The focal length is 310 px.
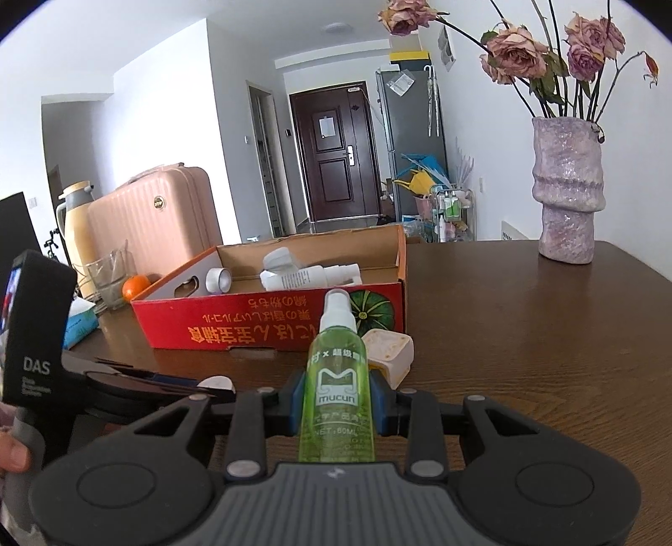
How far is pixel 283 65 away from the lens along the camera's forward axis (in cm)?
357.2

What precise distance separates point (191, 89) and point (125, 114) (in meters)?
0.951

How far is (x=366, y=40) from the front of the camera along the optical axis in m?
3.144

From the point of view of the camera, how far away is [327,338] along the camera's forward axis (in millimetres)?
148

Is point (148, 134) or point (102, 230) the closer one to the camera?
point (102, 230)

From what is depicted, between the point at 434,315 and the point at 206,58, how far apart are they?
123.99 inches

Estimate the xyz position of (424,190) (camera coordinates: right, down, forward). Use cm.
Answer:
(72.9, -94.4, 242.1)

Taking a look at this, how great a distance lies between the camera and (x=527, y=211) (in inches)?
40.18

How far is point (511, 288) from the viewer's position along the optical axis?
14.72 inches

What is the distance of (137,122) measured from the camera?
239.2 cm

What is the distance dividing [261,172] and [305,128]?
5.110 feet

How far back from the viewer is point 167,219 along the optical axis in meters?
0.519

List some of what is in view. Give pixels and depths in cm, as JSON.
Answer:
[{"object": "green spray bottle", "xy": [337, 378], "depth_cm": 12.7}]

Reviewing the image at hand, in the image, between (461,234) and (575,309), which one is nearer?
(575,309)

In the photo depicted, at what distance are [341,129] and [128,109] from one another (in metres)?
3.029

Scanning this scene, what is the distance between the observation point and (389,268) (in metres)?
0.489

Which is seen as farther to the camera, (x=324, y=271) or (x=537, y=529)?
(x=324, y=271)

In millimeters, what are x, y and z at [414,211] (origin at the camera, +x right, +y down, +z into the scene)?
(741, -885, 2868)
